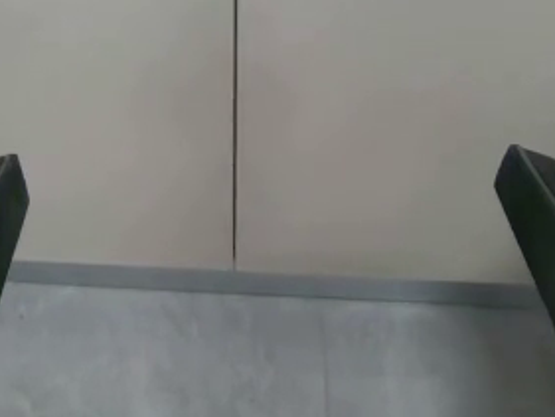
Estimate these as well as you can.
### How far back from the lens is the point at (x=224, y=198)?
Roughly 72.6 cm from the viewpoint.

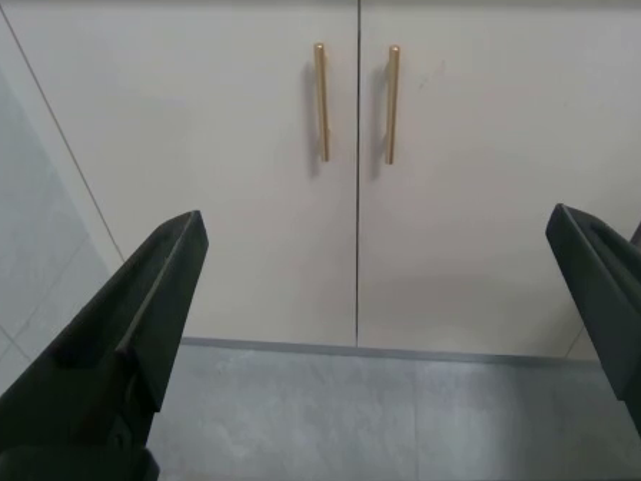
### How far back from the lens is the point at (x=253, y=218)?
Roughly 71.3 cm from the viewpoint.

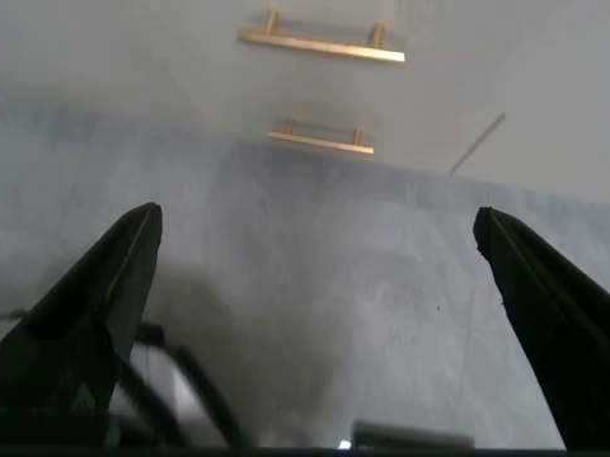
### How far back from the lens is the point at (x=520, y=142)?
Roughly 47.5 cm from the viewpoint.

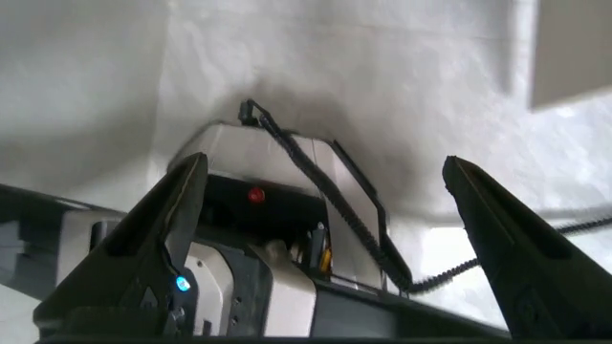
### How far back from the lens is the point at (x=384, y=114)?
Roughly 73.9 cm from the viewpoint.

